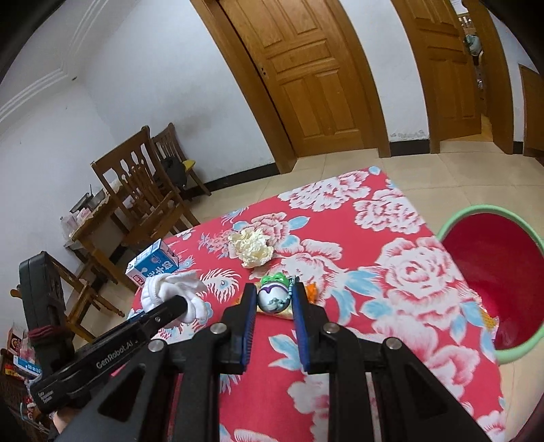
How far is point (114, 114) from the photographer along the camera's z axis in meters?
1.734

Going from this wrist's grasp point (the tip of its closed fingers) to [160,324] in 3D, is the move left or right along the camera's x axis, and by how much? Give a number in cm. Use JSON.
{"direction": "left", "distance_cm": 9.6}

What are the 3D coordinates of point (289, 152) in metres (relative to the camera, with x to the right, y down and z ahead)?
(0.157, -0.797, 1.860)

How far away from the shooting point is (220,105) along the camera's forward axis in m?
1.502

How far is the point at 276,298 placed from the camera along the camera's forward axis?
0.388 ft

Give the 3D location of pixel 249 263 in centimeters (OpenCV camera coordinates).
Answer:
(-3.2, 3.7, 28.2)

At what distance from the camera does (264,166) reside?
1.858 m

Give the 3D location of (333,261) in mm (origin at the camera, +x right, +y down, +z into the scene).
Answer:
(79, 32, 262)

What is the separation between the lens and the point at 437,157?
1141 millimetres

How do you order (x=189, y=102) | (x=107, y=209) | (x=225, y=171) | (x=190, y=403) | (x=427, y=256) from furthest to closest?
(x=225, y=171) → (x=189, y=102) → (x=107, y=209) → (x=427, y=256) → (x=190, y=403)

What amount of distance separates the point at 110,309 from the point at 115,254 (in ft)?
3.457

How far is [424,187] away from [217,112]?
1713mm

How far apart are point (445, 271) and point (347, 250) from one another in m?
0.134

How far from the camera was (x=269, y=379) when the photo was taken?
18.1 centimetres

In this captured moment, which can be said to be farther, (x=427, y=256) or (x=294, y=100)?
(x=294, y=100)

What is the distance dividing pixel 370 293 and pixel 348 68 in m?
1.718

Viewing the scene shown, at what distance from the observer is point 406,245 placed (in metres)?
0.225

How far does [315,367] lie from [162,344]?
0.061 m

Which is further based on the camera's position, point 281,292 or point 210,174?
point 210,174

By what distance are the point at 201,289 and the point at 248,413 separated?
5.60 inches

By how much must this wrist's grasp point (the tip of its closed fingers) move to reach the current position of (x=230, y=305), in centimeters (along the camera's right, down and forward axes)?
(-6.1, 6.0, 14.8)

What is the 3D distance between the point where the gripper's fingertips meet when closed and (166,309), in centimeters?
10.4

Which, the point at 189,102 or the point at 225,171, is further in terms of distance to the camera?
the point at 225,171

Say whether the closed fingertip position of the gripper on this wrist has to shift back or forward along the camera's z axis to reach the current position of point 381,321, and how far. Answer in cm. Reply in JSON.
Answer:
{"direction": "forward", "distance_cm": 4.8}

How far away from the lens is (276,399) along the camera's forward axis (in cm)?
16.1

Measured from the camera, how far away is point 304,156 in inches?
76.19

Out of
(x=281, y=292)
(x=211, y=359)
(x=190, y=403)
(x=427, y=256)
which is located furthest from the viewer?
(x=427, y=256)
